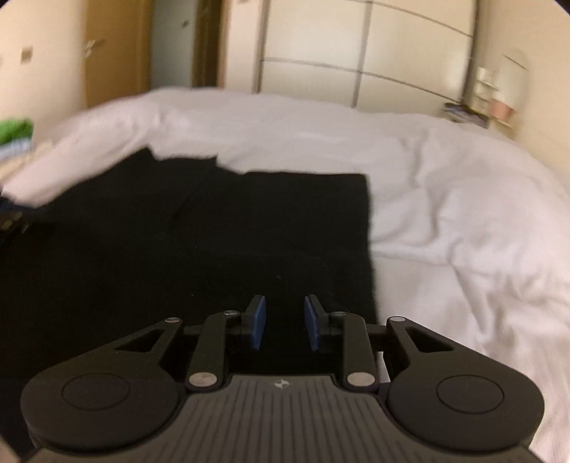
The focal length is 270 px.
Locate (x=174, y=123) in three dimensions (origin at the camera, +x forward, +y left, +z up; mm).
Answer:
(547, 259, 283)

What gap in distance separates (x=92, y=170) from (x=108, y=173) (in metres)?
0.062

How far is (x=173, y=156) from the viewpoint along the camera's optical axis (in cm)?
42.3

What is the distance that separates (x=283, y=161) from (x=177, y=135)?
0.260m

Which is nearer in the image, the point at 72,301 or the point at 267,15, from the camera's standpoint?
the point at 72,301

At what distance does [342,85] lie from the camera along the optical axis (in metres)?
1.724

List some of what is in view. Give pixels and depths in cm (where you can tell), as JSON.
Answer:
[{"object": "wardrobe", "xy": [356, 50], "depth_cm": 152.8}, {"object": "small shelf", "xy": [486, 84], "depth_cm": 124.4}, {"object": "bed", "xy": [445, 199], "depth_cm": 35.7}, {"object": "doorway", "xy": [171, 43], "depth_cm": 239.6}, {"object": "garment", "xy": [200, 242]}]

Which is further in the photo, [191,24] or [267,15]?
[191,24]

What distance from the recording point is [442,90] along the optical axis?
152.2 cm

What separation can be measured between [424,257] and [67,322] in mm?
344

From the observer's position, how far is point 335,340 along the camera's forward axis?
0.090 m

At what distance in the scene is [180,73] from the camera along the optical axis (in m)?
2.656

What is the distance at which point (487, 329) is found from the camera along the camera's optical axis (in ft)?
0.647

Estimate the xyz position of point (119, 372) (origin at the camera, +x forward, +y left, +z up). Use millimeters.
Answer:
(53, 42, -33)

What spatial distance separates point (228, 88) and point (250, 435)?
2263 mm

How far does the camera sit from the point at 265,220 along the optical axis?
299mm

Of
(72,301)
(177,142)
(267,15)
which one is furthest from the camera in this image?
(267,15)

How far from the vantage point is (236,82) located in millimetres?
1811
